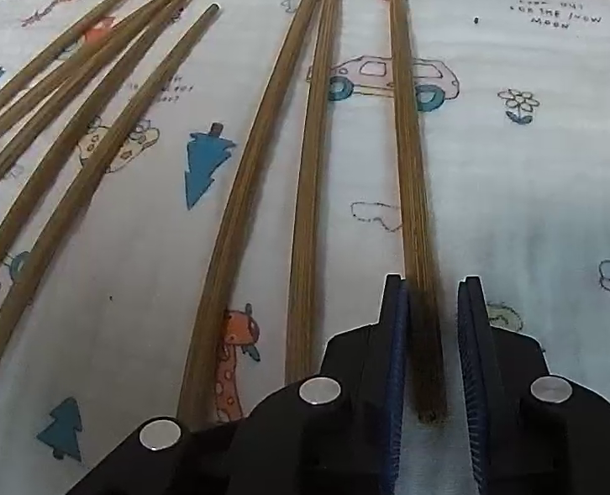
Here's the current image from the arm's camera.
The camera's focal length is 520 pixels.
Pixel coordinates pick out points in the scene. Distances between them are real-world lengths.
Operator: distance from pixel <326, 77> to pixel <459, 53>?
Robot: 50 millimetres
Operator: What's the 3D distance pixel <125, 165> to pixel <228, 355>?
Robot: 85 millimetres
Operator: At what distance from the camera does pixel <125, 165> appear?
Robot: 179 millimetres
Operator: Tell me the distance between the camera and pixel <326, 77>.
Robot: 177 millimetres
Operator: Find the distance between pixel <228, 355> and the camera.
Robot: 135 millimetres
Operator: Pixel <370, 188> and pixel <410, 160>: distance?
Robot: 15 millimetres
